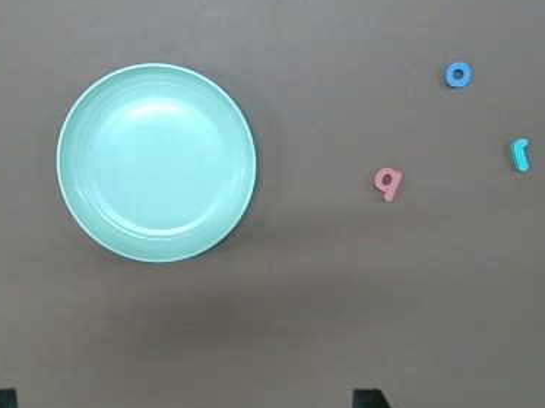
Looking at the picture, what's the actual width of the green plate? 7.8 in
